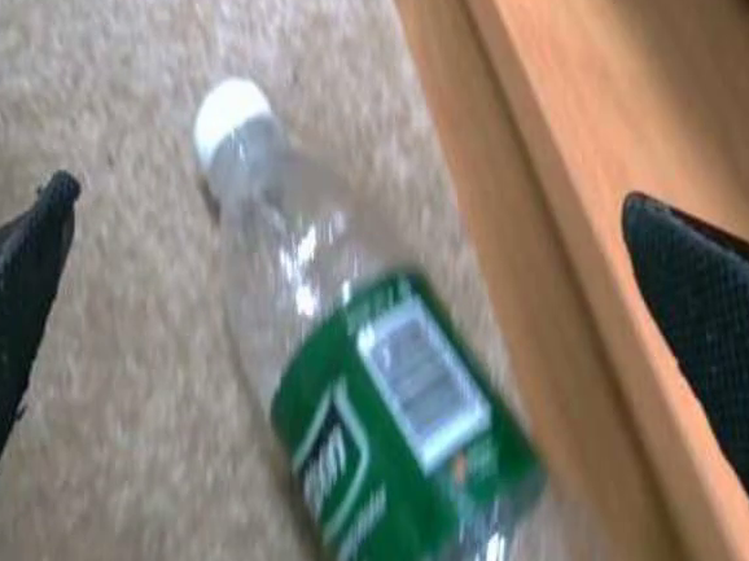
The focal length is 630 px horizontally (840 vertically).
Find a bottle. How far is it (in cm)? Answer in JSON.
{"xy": [416, 469], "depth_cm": 15.0}
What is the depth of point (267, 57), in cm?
30.7
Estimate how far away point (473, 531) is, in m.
0.14
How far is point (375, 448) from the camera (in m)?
0.15
